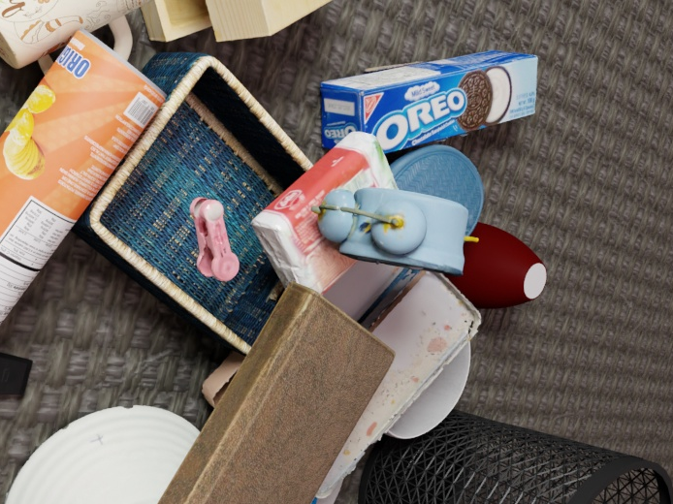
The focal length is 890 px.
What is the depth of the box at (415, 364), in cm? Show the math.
Edge pixels: (480, 317), (315, 496)
True span: about 20.4 cm
Span in pixels = sqrt((480 - 315)^2 + (496 - 317)^2) = 243 px
Depth = focal length * true span / span in pixels = 890 * 20.4 / 243 = 74.7 cm
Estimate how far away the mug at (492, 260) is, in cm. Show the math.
Edge pixels: (464, 244), (542, 291)
True span: about 9.2 cm
Span in pixels = sqrt((542 - 464)^2 + (291 - 244)^2) = 91 px
Depth = focal length * true span / span in pixels = 890 * 9.2 / 91 = 90.0 cm
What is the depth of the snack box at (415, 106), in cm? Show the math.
Edge pixels: (321, 121), (536, 85)
True span: about 19.4 cm
Span in pixels = sqrt((536 - 321)^2 + (121 - 85)^2) = 218 px
Depth = focal length * true span / span in pixels = 890 * 19.4 / 218 = 79.2 cm
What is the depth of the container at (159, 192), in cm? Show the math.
Edge pixels: (243, 85), (153, 294)
True span: about 16.7 cm
Span in pixels = sqrt((243 - 153)^2 + (294 - 85)^2) = 228 px
Depth = focal length * true span / span in pixels = 890 * 16.7 / 228 = 65.2 cm
